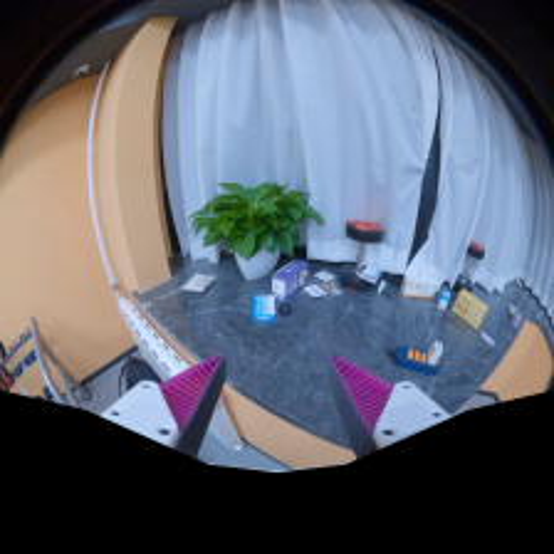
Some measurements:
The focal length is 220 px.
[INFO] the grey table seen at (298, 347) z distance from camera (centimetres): 62
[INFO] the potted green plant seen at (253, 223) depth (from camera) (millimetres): 709
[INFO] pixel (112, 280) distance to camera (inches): 41
